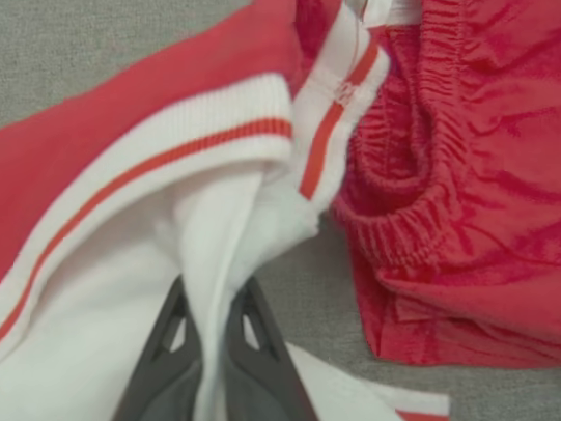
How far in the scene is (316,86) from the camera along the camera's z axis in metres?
0.127

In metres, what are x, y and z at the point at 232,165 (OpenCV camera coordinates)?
(-0.009, -0.008, 0.097)

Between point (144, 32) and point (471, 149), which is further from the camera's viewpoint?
point (144, 32)

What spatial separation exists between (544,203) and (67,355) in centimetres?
15.4

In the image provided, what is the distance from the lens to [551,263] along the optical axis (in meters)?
0.176

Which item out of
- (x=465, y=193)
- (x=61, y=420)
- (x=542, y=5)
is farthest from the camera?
(x=542, y=5)

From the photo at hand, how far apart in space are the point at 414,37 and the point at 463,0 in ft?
0.068

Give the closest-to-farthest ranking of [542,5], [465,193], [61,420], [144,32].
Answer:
[61,420], [465,193], [542,5], [144,32]

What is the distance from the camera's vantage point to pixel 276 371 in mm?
77

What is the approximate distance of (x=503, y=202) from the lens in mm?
179

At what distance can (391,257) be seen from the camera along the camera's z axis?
16.2 cm

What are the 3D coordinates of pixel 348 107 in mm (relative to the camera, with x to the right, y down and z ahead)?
(16, -25, 130)

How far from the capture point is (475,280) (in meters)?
0.169

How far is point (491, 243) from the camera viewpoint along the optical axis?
0.170 meters

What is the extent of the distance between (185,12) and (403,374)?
0.626 ft

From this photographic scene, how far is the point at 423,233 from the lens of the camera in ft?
0.526

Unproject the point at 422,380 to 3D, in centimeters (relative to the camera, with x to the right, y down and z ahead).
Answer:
(5.0, 6.1, 19.0)

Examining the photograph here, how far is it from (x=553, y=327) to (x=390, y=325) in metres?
0.049

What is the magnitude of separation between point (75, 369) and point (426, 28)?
169mm

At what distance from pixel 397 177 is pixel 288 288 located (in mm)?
56

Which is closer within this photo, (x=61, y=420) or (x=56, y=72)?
(x=61, y=420)

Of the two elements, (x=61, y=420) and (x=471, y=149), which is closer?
(x=61, y=420)

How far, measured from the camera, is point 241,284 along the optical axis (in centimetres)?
9.4
